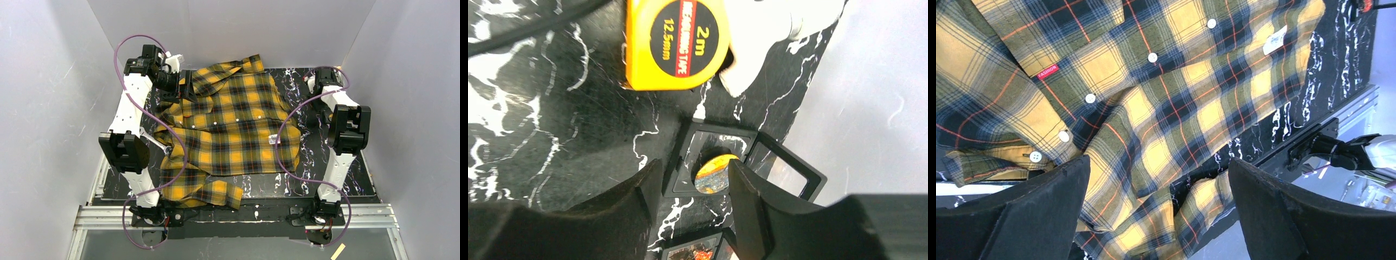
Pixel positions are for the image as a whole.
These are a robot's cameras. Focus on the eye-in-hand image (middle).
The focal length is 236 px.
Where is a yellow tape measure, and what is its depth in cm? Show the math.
Pixel: (677, 43)
Opposite edges: (625, 44), (728, 44)
Span in pixels = 728 - 625 = 103 px
Physical span: about 5.7 cm
Distance = focal length * physical span / span in pixels = 236 * 5.7 / 103 = 13.1 cm
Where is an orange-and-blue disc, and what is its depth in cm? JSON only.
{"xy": [712, 173], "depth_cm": 19.7}
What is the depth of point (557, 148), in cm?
14.1
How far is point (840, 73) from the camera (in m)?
0.225
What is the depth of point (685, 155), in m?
0.180
